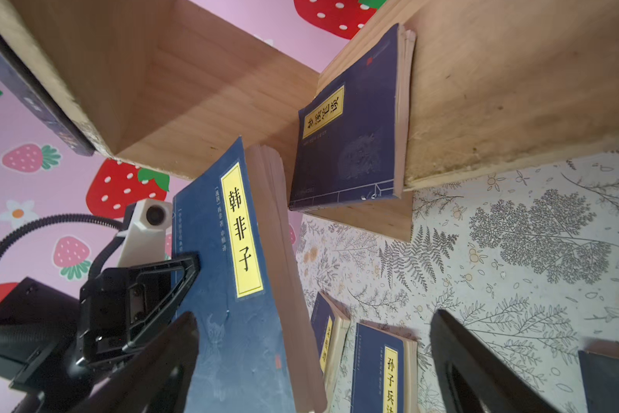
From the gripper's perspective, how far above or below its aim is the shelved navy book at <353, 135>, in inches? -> up by 0.6 inches
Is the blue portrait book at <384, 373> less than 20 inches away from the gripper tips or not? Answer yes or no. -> yes
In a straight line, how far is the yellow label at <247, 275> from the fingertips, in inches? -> 3.6 inches
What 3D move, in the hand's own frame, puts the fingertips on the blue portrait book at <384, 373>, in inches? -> right by 4.1 inches, then down by 13.0 inches, then forward by 6.6 inches
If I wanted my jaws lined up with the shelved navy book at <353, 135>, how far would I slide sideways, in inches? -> right by 1.4 inches
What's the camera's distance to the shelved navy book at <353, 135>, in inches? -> 9.5 inches
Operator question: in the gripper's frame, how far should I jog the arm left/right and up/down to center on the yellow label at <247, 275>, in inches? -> left by 1.8 inches, then down by 1.7 inches
